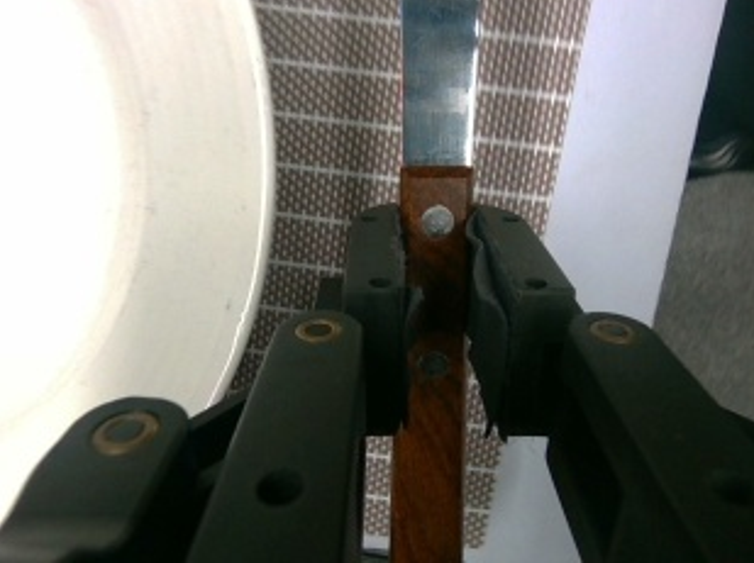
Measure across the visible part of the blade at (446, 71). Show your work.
Real span ≈ 1.2 cm
Endpoints: (403, 71), (474, 71)
Span in the image = 474 - 403 = 71 px
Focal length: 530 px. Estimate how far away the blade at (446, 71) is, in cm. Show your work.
Distance from the camera = focal length · real span / span in the image = 530 · 1.2 / 71 = 9.0 cm
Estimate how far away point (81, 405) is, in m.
0.130
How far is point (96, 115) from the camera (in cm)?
12.7
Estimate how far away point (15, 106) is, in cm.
12.9
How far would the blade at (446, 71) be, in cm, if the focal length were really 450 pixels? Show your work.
Distance from the camera = focal length · real span / span in the image = 450 · 1.2 / 71 = 7.6 cm
